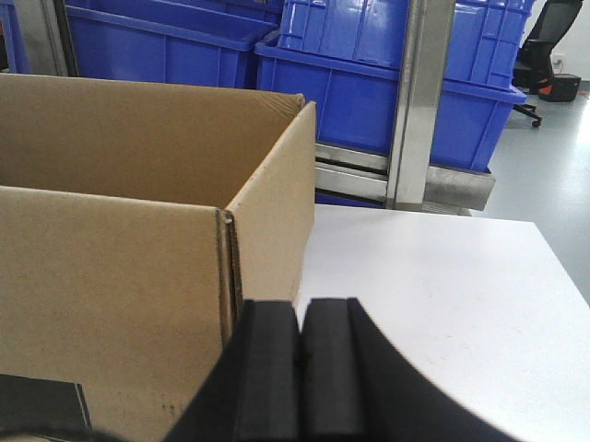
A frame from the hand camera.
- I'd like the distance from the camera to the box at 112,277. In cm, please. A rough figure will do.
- 26 cm
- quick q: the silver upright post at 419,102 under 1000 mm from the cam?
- yes
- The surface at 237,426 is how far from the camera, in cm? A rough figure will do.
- 7 cm
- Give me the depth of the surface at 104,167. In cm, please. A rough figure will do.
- 53 cm
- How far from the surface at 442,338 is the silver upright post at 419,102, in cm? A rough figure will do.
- 38 cm
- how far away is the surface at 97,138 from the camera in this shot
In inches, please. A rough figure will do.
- 20 in
